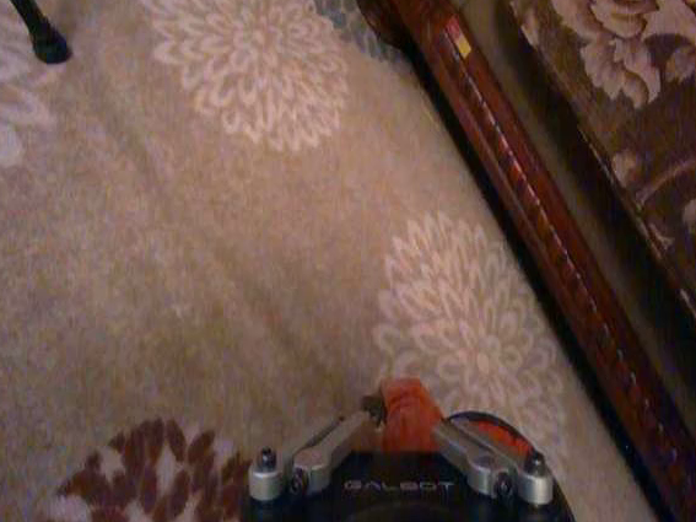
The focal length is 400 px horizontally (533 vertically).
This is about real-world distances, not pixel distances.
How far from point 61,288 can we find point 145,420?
12.9 cm

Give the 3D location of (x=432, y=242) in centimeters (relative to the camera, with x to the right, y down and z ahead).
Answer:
(15.2, -2.4, 71.0)

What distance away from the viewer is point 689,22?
1.472 feet

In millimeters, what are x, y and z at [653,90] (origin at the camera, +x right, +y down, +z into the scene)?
(379, -159, 479)

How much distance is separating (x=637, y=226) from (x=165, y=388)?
0.622 meters

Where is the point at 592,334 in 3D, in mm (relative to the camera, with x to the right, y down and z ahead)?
(437, 99, 690)

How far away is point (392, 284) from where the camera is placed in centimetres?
63.2

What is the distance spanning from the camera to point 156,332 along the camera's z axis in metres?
0.441

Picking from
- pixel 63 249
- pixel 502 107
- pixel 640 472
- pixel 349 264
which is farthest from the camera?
pixel 640 472

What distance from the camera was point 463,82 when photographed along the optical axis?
0.709m

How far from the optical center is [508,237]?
2.727 ft

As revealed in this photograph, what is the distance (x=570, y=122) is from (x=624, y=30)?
0.146 m

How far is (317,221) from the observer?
59.9 cm

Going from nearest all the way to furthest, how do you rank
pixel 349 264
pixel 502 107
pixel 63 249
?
pixel 63 249, pixel 349 264, pixel 502 107

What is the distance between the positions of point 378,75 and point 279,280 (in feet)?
1.362

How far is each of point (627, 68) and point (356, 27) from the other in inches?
19.31

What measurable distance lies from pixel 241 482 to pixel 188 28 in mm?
474

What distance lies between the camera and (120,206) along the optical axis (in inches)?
18.26

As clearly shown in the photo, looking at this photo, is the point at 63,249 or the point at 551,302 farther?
the point at 551,302

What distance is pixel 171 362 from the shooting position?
439 millimetres

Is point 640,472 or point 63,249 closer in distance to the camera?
point 63,249

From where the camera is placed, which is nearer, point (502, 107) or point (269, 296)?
point (269, 296)

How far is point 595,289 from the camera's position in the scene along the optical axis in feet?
2.197
